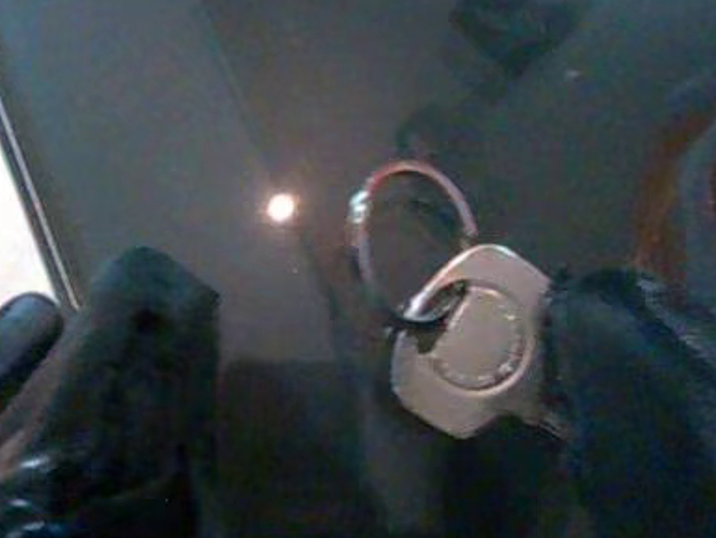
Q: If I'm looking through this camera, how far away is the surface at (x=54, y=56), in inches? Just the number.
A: 5
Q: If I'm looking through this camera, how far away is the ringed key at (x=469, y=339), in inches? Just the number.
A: 4
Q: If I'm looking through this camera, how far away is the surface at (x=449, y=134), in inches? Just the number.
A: 5
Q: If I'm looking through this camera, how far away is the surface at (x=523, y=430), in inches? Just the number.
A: 4
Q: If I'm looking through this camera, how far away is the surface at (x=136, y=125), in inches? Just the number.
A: 5
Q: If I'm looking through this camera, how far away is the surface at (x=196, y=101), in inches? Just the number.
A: 5
